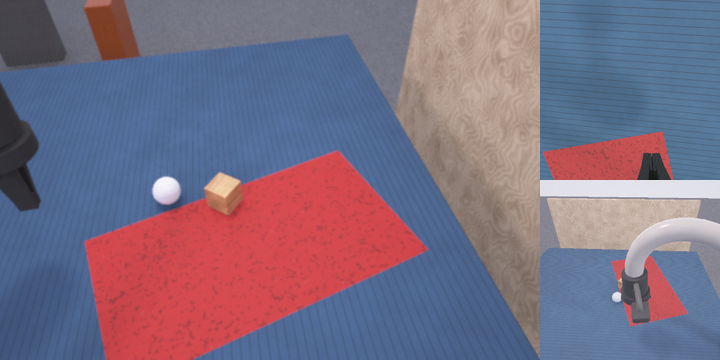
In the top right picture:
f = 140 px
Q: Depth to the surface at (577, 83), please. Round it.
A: It's about 10 inches away.
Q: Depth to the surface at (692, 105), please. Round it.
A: It's about 9 inches away.
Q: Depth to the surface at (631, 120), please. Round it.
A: It's about 10 inches away.
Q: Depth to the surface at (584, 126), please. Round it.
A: It's about 10 inches away.
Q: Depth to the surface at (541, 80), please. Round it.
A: It's about 10 inches away.
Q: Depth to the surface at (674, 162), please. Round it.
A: It's about 10 inches away.
